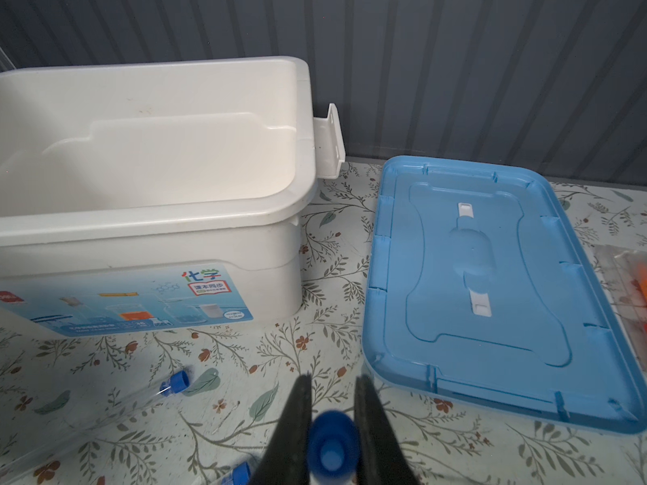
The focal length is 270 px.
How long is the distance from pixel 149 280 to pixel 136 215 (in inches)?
3.08

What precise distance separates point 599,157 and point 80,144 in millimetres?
739

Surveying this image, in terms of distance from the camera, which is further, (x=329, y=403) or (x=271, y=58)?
(x=271, y=58)

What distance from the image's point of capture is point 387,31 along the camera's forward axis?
36.3cm

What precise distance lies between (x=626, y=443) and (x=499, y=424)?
98mm

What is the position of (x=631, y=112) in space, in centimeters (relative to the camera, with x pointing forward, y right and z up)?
(36.1, 43.5, 17.2)

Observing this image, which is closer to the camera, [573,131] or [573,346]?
[573,346]

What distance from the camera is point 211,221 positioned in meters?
0.150

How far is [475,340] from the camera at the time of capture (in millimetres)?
264

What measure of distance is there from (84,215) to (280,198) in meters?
0.105

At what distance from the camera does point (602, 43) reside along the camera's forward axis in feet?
1.043

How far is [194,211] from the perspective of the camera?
151 millimetres

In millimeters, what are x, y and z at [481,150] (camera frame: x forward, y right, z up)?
(448, 270, 146)

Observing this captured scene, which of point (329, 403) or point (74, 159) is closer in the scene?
point (329, 403)

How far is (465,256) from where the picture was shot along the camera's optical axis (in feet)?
1.066

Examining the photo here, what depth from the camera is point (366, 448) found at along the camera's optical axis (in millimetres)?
66

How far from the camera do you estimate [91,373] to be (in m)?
0.272

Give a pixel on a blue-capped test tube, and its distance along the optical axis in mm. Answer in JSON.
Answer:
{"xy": [333, 451], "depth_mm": 69}

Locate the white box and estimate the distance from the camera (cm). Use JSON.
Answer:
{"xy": [129, 226], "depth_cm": 14.9}
